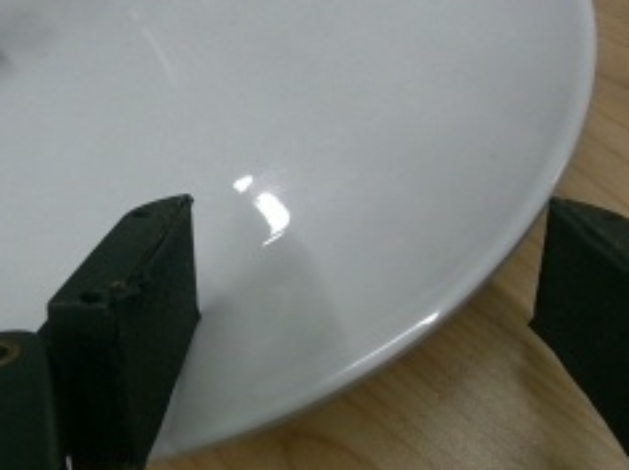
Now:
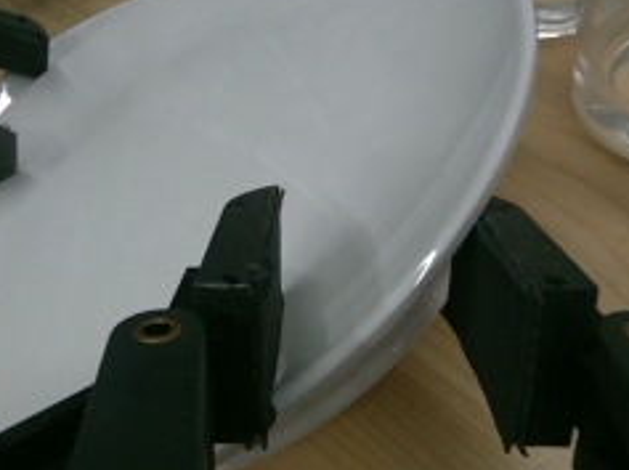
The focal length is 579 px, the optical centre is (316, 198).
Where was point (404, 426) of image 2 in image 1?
[447, 372]
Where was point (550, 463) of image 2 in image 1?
hidden
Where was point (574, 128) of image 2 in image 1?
out of view
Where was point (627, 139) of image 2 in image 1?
out of view
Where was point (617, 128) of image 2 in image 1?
out of view
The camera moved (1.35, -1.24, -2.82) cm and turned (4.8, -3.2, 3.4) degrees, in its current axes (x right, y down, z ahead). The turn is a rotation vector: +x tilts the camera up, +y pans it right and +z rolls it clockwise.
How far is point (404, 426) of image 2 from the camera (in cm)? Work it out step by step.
In image 1: (447, 372)
Lens distortion: small
Without the rotation = (447, 372) rotated by (-4.8, 3.2, -3.4) degrees = (498, 420)
Disparity in x = 498 − 404 = 94 px
Pixels from centre = 498 − 316 = 182 px
Depth = (focal length × move right − pixels from centre × move ahead) / disparity = (579 × 1.35 − 182 × (-2.82)) / 94 = (781.65 − (-513.24)) / 94 = 1294.89 / 94 = 13.8 cm
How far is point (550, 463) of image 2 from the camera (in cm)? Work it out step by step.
In image 1: hidden, so can't triangulate
Depth ≈ 12.5 cm
